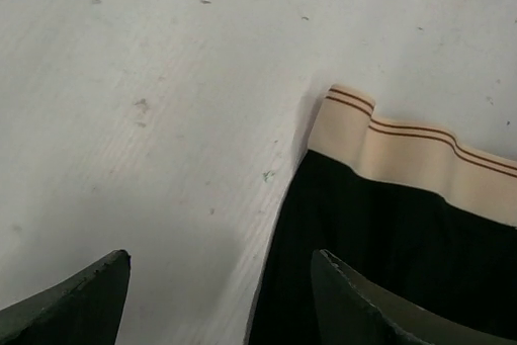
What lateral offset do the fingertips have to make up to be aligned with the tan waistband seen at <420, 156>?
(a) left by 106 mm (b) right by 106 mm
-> (b)
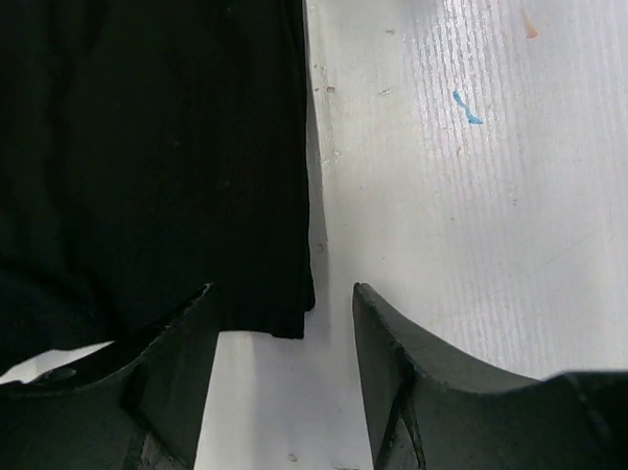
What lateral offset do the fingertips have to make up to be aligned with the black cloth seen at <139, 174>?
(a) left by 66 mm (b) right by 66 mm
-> (a)
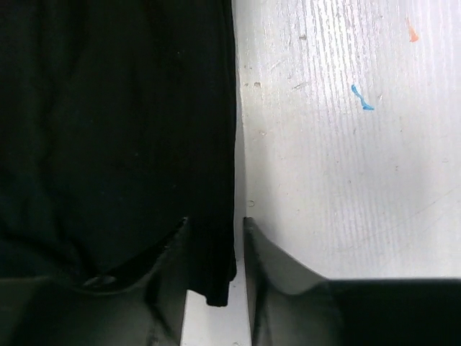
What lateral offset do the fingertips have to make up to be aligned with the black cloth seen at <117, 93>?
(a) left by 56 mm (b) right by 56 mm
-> (a)
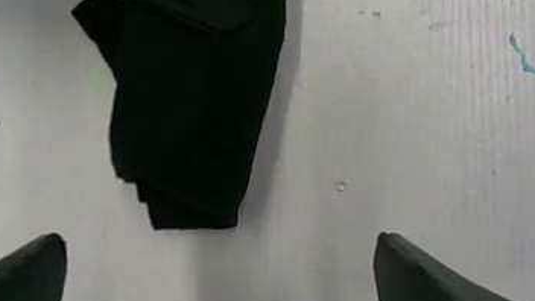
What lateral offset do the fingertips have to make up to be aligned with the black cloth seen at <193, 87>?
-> left by 13 mm
